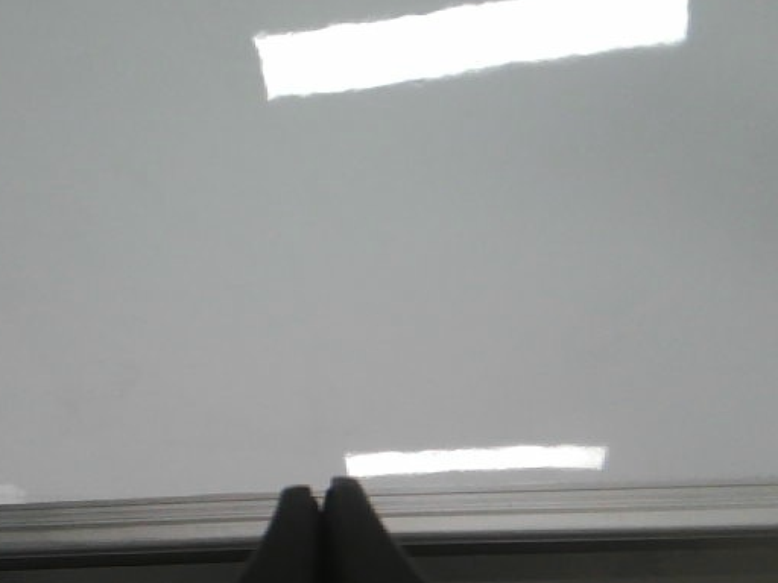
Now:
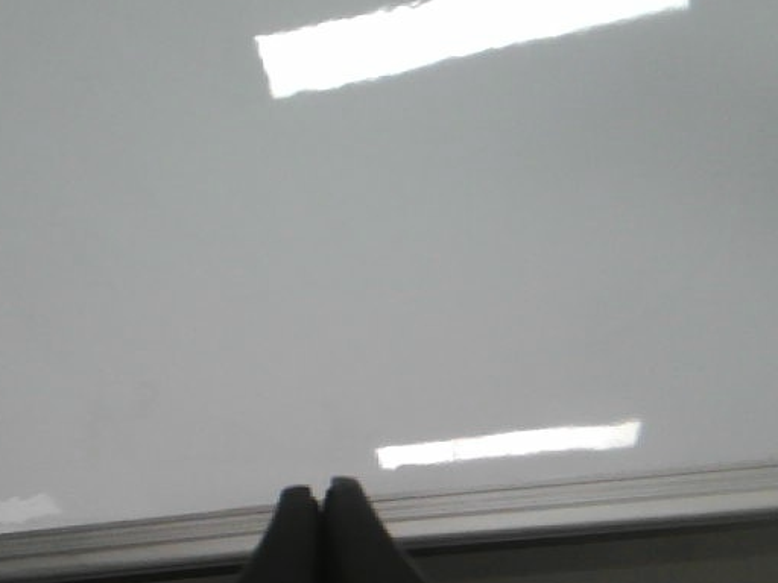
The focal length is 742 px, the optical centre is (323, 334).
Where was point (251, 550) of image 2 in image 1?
[227, 539]
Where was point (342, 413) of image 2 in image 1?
[325, 406]
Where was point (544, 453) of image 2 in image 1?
[523, 458]
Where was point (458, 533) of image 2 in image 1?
[432, 533]
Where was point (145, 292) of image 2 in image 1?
[133, 271]
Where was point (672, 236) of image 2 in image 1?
[662, 252]
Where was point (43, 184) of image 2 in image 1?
[36, 155]
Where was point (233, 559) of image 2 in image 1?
[208, 545]
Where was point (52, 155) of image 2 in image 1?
[48, 126]
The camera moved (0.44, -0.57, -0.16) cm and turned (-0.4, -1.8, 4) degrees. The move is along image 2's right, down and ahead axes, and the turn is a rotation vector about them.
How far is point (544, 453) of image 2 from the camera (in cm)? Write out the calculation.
In image 1: (523, 458)
Lens distortion: small
With the camera's turn undone = (523, 458) rotated by (0.4, 1.8, -4) degrees = (556, 439)
Parallax in y = 439 - 453 = -14 px
Pixels from centre = 439 - 334 = 105 px
Depth = (focal length * move down - pixels from centre * move ahead) / parallax = (742 * (-0.57) - 105 * (-0.16)) / (-14) = (-422.94 - (-16.8)) / (-14) = -406.14 / (-14) = 29.0 cm
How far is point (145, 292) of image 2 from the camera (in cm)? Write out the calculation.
In image 1: (133, 271)
Lens distortion: small
With the camera's turn undone = (133, 271) rotated by (0.4, 1.8, -4) degrees = (153, 279)
Parallax in y = 279 - 292 = -13 px
Pixels from centre = 279 - 334 = -55 px
Depth = (focal length * move down - pixels from centre * move ahead) / parallax = (742 * (-0.57) - (-55) * (-0.16)) / (-13) = (-422.94 - 8.8) / (-13) = -431.74 / (-13) = 33.2 cm
